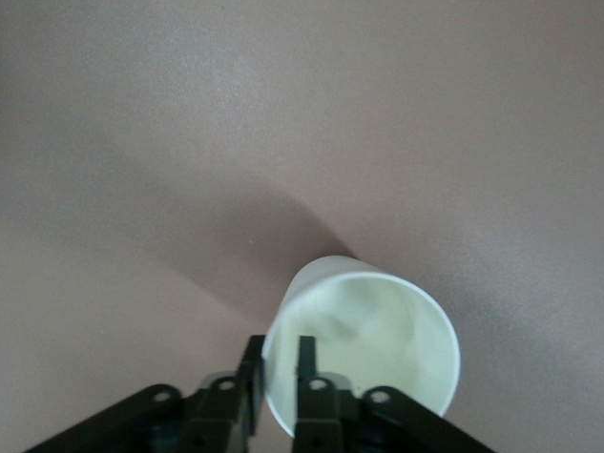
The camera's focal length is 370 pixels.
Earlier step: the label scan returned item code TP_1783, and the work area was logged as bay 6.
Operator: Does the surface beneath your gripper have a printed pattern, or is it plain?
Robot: plain
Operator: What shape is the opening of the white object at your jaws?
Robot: round
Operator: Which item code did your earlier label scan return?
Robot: The label scan returned item code TP_1783.
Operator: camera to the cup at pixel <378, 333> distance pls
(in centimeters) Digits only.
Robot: 19.8
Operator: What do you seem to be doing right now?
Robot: gripping a cup by its rim
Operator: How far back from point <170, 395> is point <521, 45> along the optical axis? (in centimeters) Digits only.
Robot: 9.1
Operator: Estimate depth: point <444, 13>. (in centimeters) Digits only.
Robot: 19.9
